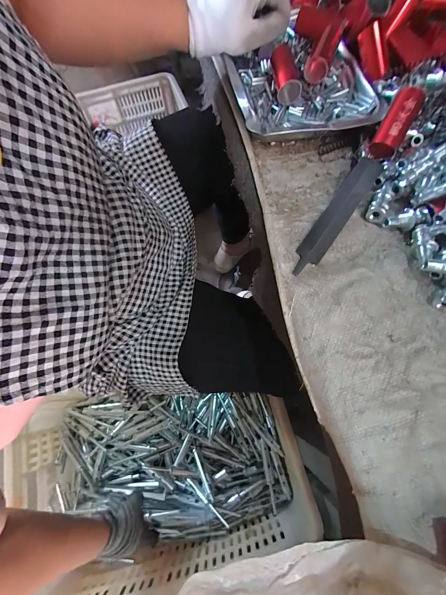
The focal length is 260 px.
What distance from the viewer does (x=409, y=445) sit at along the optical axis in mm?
206

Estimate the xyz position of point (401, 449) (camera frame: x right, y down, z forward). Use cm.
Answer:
(14.4, 12.2, 20.5)

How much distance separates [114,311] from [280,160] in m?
0.264

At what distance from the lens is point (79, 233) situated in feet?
0.674

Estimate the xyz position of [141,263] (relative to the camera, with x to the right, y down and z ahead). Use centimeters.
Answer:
(-9.8, -4.0, 30.6)

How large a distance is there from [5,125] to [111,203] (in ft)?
0.379

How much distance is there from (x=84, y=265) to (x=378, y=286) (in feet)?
0.900

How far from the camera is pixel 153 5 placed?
10.81 inches

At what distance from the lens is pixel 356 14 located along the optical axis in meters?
0.325

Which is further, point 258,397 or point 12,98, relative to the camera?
point 258,397

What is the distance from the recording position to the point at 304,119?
320mm

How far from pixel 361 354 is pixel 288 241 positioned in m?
0.132

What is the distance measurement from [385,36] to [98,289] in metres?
0.466

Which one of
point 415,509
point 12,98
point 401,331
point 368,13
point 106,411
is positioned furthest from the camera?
point 106,411

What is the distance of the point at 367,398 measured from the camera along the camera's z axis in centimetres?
22.1

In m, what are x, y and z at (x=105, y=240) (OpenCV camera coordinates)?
(-0.106, -0.052, 0.230)

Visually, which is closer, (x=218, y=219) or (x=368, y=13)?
(x=368, y=13)

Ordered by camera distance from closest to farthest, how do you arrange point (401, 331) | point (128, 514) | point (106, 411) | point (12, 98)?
point (12, 98), point (401, 331), point (128, 514), point (106, 411)

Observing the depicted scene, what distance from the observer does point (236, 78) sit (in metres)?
0.332

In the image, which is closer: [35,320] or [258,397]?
[35,320]

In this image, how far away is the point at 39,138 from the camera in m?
0.172

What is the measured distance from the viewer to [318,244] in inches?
10.55

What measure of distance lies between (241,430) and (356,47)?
0.704 m
